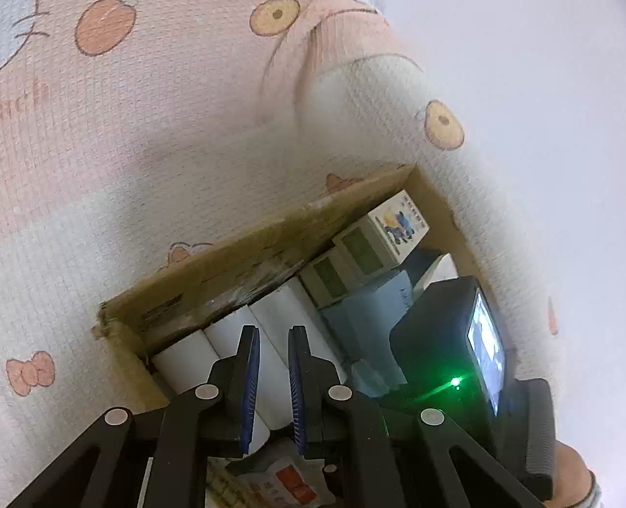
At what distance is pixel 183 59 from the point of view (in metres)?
0.273

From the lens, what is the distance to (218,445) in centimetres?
6.3

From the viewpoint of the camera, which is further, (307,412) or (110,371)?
(110,371)

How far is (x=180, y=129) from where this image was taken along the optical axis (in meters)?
0.327

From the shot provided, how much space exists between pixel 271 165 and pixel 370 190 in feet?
0.688

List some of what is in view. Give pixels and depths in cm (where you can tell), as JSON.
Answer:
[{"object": "box", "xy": [237, 256]}, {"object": "Hello Kitty mat", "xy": [91, 129], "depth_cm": 24.2}]

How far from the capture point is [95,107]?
23.2 centimetres

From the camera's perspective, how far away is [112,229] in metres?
0.262

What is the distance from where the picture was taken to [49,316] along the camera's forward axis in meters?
0.194

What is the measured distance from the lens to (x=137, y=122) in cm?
28.1

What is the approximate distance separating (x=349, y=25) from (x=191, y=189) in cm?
28.1

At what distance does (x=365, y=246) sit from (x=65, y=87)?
339 millimetres

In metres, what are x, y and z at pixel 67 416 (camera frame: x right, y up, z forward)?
(-0.214, -0.148, 0.169)

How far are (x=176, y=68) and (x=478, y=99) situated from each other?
0.383m

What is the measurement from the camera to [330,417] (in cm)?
7.2

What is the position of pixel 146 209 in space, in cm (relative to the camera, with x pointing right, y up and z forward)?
(-18.2, 5.0, 29.3)

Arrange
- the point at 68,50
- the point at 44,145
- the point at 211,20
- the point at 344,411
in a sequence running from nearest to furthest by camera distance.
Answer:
1. the point at 344,411
2. the point at 68,50
3. the point at 44,145
4. the point at 211,20
